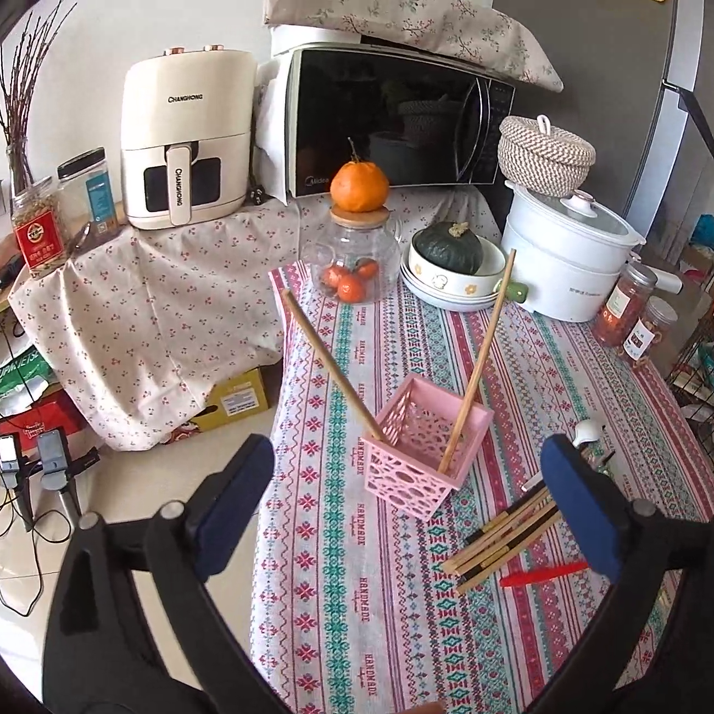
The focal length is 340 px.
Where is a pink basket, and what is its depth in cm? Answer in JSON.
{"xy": [416, 420], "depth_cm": 30.2}
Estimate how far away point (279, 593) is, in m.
0.202
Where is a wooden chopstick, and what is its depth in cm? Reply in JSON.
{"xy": [342, 385], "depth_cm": 17.6}
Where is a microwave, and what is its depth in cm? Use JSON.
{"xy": [422, 115], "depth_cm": 48.4}
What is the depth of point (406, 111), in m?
0.465
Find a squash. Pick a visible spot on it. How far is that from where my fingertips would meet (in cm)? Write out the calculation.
Where the fingertips would meet: at (405, 433), depth ≈ 13.1 cm
Squash: at (446, 244), depth ≈ 45.3 cm
Forward = object depth - fingertip depth = 45.3 - 13.1 = 32.2 cm
Right of the fingertips ≈ 5.7 cm
Down from the fingertips ≈ -17.5 cm
Total distance = sqrt(forward^2 + right^2 + down^2) = sqrt(32.2^2 + 5.7^2 + (-17.5)^2) = 37.1 cm
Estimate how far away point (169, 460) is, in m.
0.542
